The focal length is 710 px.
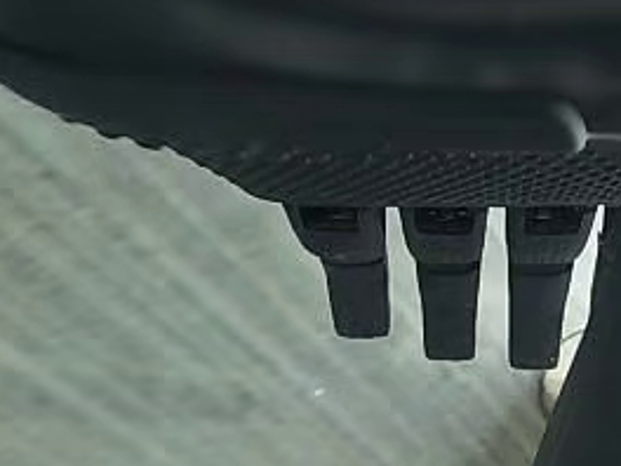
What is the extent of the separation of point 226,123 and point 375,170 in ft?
0.09

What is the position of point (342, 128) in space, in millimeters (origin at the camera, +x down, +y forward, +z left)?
(-9, 66, -3)

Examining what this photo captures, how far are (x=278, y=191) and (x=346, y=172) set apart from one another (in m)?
0.01

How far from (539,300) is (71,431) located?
61.6 cm

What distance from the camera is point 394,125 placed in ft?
0.21

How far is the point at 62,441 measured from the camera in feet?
2.23

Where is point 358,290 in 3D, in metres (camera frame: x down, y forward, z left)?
(0.012, 0.156, -0.010)

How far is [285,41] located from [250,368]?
29.23 inches

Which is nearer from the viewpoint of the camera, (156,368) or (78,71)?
(78,71)

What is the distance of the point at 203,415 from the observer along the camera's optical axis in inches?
29.64

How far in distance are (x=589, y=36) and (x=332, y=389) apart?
0.81m

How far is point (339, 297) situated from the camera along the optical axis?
0.16m

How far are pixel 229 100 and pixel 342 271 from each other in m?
0.09

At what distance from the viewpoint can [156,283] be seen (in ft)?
2.37

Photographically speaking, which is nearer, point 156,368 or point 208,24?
point 208,24

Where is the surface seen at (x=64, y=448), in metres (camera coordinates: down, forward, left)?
(0.191, 0.682, 0.208)

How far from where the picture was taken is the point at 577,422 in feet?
0.22

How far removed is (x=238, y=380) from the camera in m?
0.77

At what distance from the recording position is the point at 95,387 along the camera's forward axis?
695 mm

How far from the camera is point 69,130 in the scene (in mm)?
677
